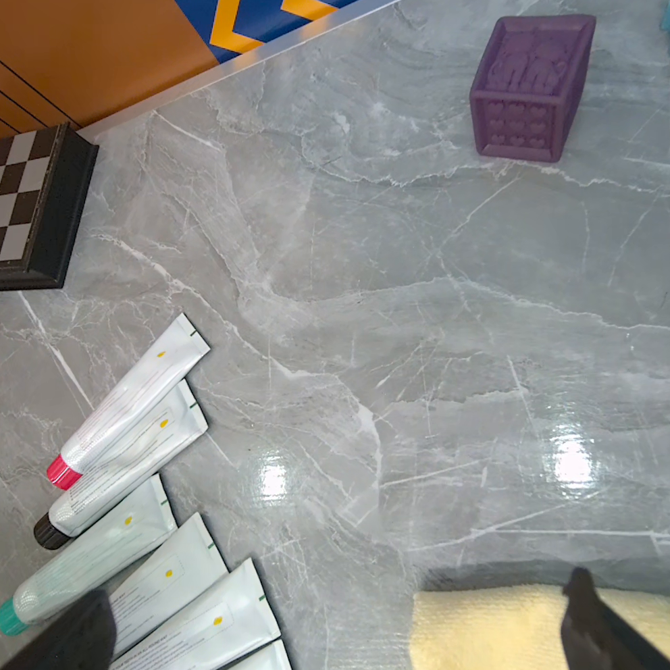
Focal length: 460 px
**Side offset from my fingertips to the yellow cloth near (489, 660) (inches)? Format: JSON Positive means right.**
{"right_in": 3.0}

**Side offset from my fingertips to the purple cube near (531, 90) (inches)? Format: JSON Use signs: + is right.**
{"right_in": 4.3}

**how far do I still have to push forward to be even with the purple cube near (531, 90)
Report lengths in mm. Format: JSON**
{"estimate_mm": 241}

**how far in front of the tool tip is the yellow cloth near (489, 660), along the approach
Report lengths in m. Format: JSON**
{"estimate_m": 0.081}

